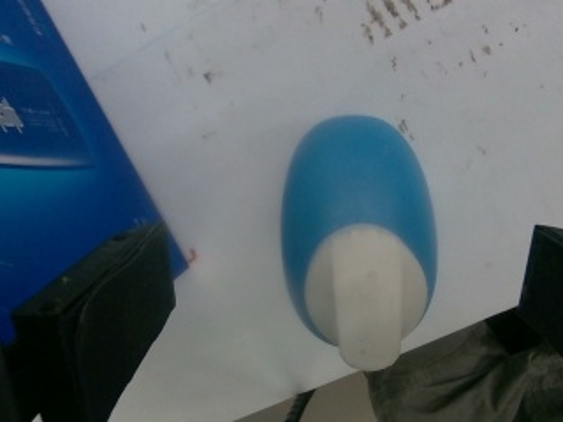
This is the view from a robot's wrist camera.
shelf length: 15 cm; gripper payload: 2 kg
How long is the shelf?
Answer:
The shelf is 15 cm long.
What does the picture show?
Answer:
A rounded blue object with a white end lies on a marked white surface, between two black gripper fingers, with a blue printed item at the left.
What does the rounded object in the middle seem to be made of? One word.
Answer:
Plastic
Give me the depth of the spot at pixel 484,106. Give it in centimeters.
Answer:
25.9 centimetres.
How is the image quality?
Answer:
The image is somewhat soft and grainy, with fairly dim lighting.
